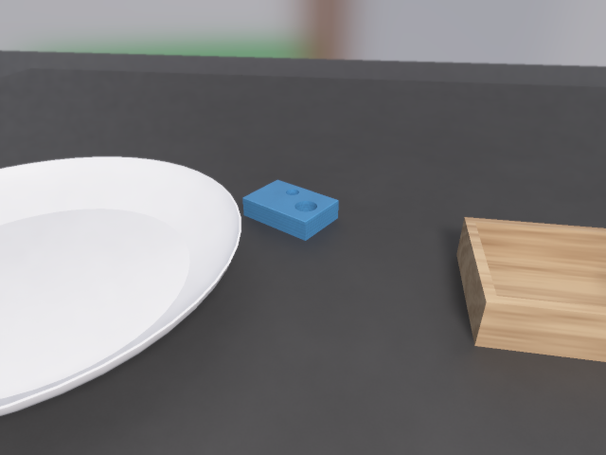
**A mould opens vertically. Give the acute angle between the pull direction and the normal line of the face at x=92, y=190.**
about 34 degrees

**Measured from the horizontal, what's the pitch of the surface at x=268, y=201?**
about 1 degree

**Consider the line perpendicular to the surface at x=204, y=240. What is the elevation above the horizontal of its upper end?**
about 57 degrees

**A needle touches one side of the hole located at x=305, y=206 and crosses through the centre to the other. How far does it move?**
about 1.7 centimeters

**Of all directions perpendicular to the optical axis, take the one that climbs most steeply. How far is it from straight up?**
about 31 degrees

